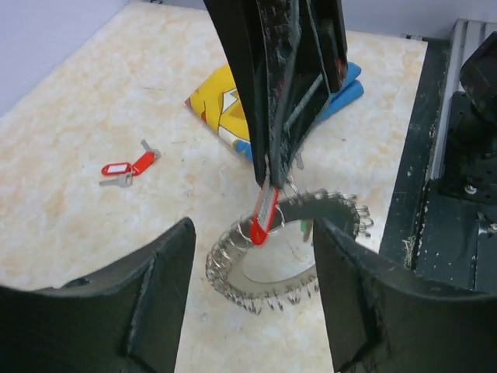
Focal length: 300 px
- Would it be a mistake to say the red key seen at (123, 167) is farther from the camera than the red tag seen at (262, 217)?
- no
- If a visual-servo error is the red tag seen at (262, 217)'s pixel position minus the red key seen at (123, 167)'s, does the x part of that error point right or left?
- right
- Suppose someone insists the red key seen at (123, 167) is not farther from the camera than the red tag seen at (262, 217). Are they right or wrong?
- wrong
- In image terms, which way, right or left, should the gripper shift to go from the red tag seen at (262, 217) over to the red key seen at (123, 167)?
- left
